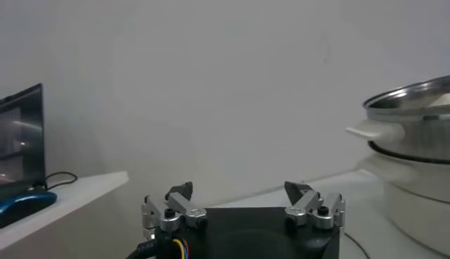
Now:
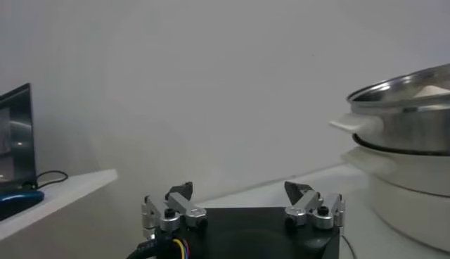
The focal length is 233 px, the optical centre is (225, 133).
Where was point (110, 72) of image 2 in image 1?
[121, 74]
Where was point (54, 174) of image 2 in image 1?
[63, 175]
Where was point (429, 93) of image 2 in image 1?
[447, 101]
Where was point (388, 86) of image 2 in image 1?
[405, 93]
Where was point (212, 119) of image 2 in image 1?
[222, 123]
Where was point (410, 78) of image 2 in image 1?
[428, 85]
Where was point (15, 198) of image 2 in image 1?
[29, 199]
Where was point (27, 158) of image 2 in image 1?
[36, 159]
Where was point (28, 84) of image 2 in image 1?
[40, 85]
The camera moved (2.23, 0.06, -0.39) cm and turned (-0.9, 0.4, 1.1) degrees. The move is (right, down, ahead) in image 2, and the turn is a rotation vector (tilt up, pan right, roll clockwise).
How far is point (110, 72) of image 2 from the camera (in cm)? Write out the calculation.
Match in image 1: (121, 74)
Lens distortion: small
Without the rotation = (121, 74) rotated by (0.9, -0.4, -1.1) degrees = (117, 72)
Shift in x = 117 − 110 = 7 px, too small to triangulate
Depth ≈ 65.0 cm
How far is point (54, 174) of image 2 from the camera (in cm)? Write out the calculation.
Match in image 1: (63, 175)
Lens distortion: small
Without the rotation = (63, 175) rotated by (0.9, -0.4, -1.1) degrees = (62, 175)
Shift in x = 62 − 54 = 8 px, too small to triangulate
Depth ≈ 57.7 cm
